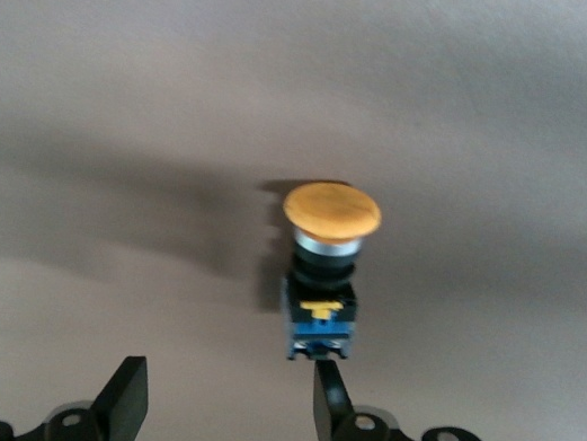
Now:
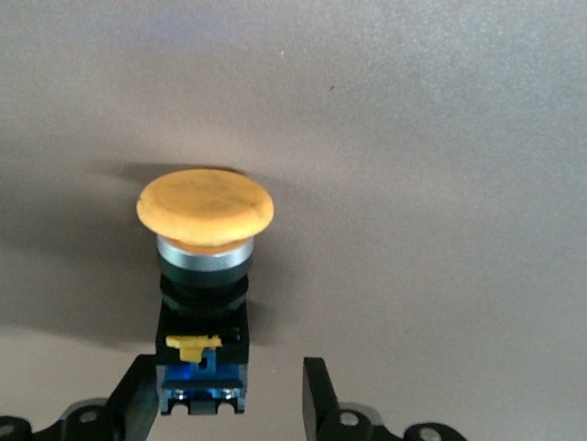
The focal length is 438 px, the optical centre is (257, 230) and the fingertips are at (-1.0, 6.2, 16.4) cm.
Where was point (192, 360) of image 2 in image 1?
[320, 318]
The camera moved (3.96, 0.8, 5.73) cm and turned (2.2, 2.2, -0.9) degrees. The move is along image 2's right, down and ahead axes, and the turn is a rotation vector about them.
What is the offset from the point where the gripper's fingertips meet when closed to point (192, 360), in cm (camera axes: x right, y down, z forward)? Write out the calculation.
In image 1: (320, 318)
Lens distortion: small
Corrected for the turn = (320, 318) rotated by (-2.2, -2.2, 0.9) degrees = (302, 336)
Shift in x = 302 - 192 = 110 px
Pixels from centre = 302 - 257 = 45 px
Depth = (focal length * move right - pixels from centre * move ahead) / shift = (438 * 3.96 - 45 * 5.73) / 110 = (1734.48 - 257.85) / 110 = 1476.63 / 110 = 13.4 cm
Right of the camera = (x - centre x) * depth / focal length = (192 - 257) * 13.4 / 438 = -2.0 cm
Down from the camera = (y - centre y) * depth / focal length = (360 - 230) * 13.4 / 438 = 4.0 cm
From the fingertips = (right, down, depth) - fingertips = (-2.0, 4.0, 13.4) - (-1.0, 6.2, 16.4) = (-1.0, -2.2, -3.0) cm
Is that point where the fingertips would close? no
